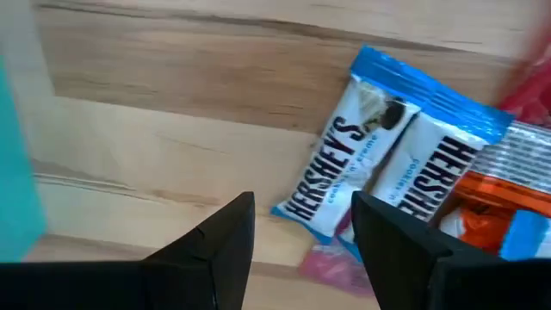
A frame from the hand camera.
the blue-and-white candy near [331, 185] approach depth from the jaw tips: 0.8 in
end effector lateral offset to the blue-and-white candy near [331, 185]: Right: 0.5 in
